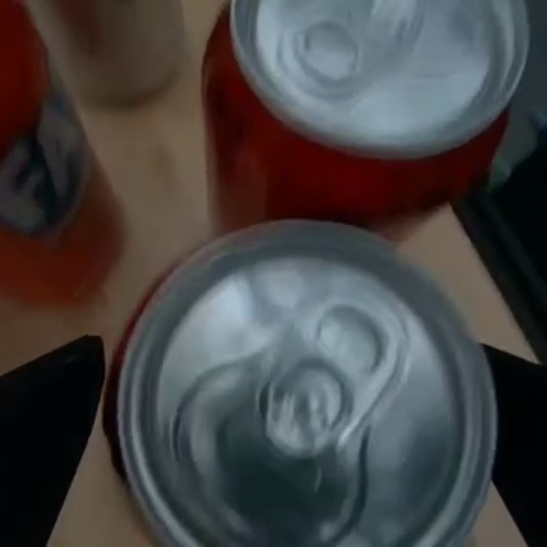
> how far is the silver can seen at (306, 389) away from the gripper tips
1.5 inches
> To get the tool pointing straight at the placed can seen at (360, 88), which way do I go and by how much?
right by 0.5 inches, up by 2.3 inches
